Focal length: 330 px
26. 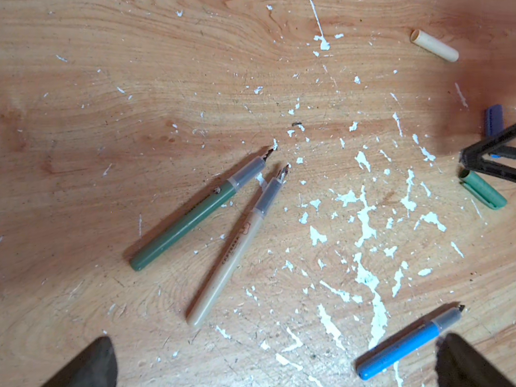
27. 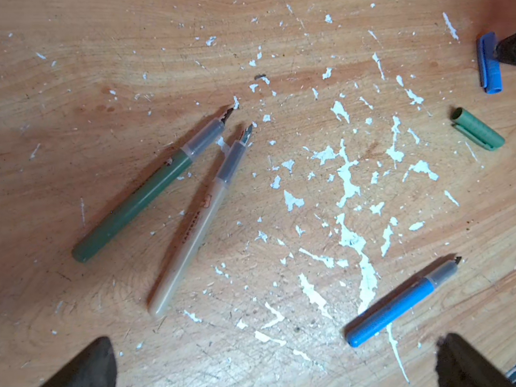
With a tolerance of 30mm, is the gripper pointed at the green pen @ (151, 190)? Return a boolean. false
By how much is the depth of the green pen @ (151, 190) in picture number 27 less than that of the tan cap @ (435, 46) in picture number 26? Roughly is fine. 152mm
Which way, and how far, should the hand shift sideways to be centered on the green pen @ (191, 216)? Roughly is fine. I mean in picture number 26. left by 52mm
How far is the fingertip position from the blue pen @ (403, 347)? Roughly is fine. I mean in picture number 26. 211mm
